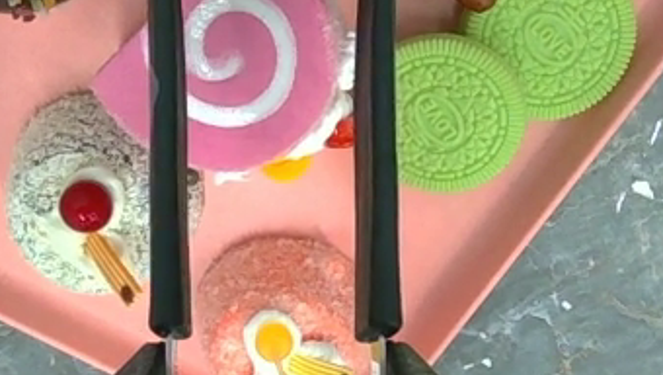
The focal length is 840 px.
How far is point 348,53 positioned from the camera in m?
0.20

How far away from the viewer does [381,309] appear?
5.56 inches

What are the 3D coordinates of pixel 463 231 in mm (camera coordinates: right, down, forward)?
(39, 13, 252)

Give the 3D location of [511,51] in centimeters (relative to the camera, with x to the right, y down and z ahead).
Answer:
(4.6, -3.5, 22.4)

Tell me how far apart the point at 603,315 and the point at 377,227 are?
0.491 feet

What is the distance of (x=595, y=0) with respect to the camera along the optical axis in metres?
0.22

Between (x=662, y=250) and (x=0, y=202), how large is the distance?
19.9 centimetres

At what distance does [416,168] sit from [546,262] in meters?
0.06

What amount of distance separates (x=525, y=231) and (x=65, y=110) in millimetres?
132

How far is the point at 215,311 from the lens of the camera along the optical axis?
0.793 feet

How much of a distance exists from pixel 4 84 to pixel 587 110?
0.530 ft

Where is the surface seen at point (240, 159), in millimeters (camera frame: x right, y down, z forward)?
(-23, -7, 209)

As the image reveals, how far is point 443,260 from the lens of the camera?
0.26m

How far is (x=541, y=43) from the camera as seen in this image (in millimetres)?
223

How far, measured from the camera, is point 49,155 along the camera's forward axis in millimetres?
216

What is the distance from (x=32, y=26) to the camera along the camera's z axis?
0.23 m

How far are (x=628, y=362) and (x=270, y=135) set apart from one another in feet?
0.48

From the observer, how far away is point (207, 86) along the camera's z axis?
0.20m
